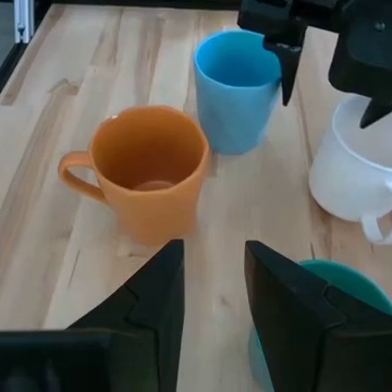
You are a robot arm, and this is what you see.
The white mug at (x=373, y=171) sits 0.19 meters from the gripper's fingertips.
